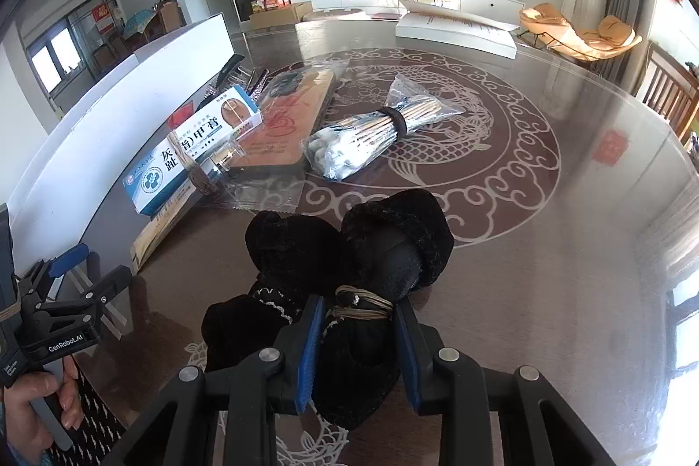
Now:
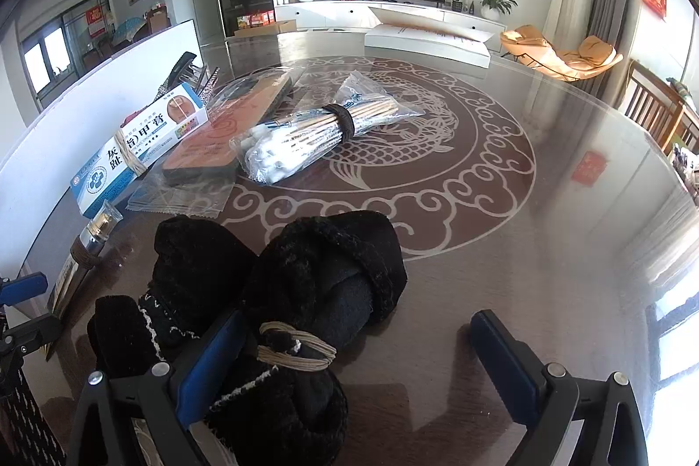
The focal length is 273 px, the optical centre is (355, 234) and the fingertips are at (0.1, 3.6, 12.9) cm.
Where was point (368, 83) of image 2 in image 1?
[411, 84]
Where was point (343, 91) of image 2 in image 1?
[392, 95]
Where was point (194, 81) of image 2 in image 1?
[245, 83]
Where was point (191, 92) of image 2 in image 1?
[244, 95]
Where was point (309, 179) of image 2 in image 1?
[371, 175]
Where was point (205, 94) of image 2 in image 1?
[255, 95]
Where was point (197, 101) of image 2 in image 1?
[251, 105]
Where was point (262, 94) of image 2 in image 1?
[311, 91]
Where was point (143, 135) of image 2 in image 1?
[198, 138]
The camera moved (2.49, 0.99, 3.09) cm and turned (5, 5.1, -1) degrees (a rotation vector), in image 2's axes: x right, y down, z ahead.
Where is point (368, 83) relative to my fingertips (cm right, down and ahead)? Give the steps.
In image 1: (411, 84)
Lens distortion: too large to triangulate
Depth: about 20.2 cm
Right of the camera: about 1.1 cm
Down from the camera: about -12.6 cm
Offset = (right, down, depth) - fingertips = (1.1, -12.6, 20.2) - (0.1, 3.6, 12.9) = (1.0, -16.2, 7.3) cm
Between the fingers? no
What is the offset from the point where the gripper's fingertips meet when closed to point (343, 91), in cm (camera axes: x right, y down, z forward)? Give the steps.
In image 1: (392, 95)
Lens distortion: large, but it mostly cancels out here
Corrected for the turn = (392, 95) rotated by (-5, -5.1, 1) degrees = (369, 125)
Disparity in y = 125 - 91 = 34 px
Pixels from centre = 125 - 234 = -109 px
Depth = (focal length * move down - pixels from centre * move ahead) / disparity = (273 * 0.99 - (-109) * 3.09) / 34 = (270.27 - (-336.81)) / 34 = 607.08 / 34 = 17.9 cm
Right of the camera: about -0.9 cm
Down from the camera: about -10.4 cm
Offset = (right, down, depth) - fingertips = (-0.9, -10.4, 17.9) - (0.1, 3.6, 12.9) = (-1.0, -14.0, 5.0) cm
Between the fingers? no
